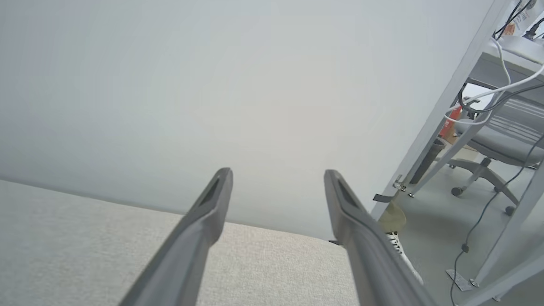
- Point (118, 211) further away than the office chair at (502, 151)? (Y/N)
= N
